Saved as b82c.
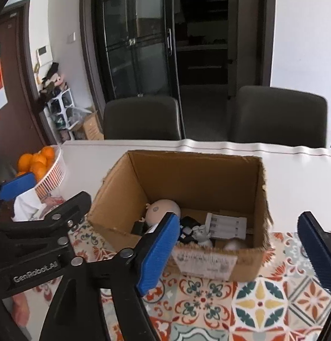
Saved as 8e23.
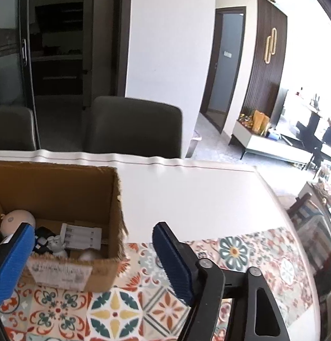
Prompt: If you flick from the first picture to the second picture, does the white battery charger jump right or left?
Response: Left

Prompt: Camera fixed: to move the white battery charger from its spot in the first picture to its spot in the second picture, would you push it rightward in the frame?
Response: No

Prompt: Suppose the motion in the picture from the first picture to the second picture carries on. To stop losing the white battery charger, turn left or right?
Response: Left

